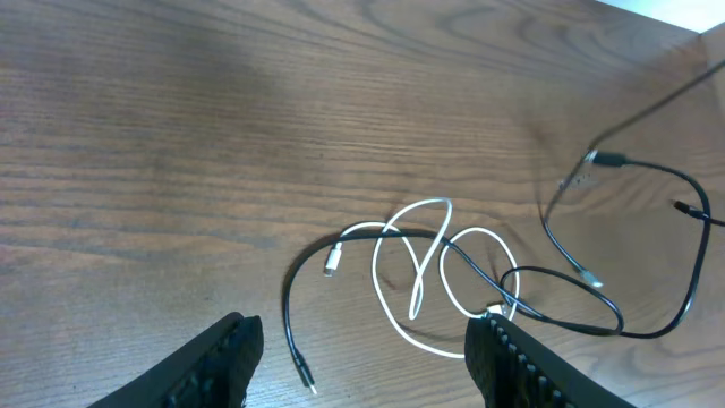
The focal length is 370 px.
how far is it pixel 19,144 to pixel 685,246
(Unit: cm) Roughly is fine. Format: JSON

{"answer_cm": 83}

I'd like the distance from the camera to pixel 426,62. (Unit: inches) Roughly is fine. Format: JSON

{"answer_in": 16}

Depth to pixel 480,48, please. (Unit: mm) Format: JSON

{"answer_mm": 463}

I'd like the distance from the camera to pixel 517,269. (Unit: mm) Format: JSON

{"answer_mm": 416}

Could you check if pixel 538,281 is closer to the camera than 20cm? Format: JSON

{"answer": false}

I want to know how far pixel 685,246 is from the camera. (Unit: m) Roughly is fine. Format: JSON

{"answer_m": 0.59}

